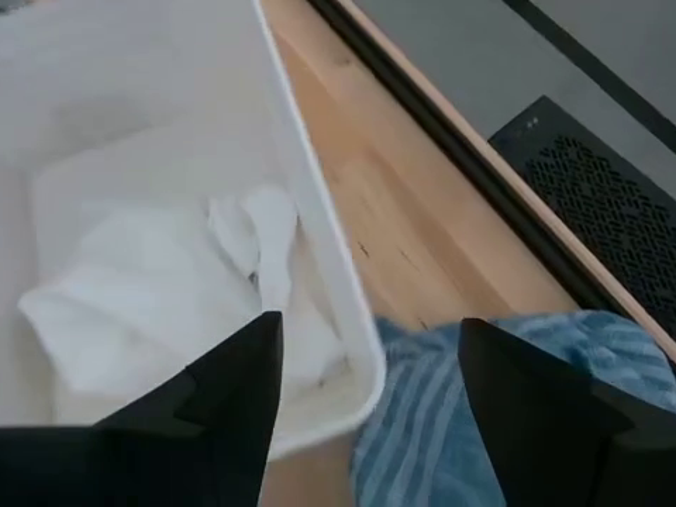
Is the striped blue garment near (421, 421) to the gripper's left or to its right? Confirmed: right.
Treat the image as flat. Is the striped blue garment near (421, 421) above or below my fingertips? In the image, the striped blue garment near (421, 421) is below the fingertips.
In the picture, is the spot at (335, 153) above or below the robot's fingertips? In the picture, the spot at (335, 153) is above the robot's fingertips.
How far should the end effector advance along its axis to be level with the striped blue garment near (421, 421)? 156 mm or so.
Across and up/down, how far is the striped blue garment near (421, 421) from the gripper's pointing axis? It's 51 mm right and 158 mm down in the gripper's frame.
